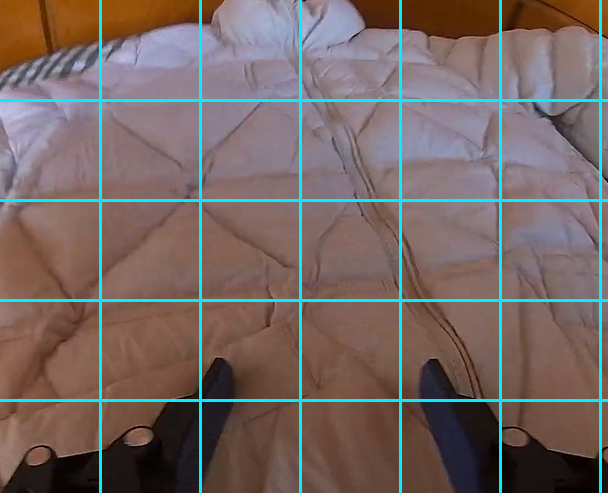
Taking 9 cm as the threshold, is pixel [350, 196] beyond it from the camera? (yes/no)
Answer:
Yes.
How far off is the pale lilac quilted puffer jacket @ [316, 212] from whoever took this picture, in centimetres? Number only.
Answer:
18.3
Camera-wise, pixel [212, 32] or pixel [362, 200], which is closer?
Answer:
pixel [362, 200]
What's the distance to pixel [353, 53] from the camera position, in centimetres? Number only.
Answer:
32.0
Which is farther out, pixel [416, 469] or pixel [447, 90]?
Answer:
pixel [447, 90]
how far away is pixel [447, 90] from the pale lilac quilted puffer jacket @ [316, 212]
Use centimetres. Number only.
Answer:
19.0
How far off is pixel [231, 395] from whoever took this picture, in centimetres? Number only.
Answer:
10.8
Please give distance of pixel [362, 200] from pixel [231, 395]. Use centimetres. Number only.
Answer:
12.2
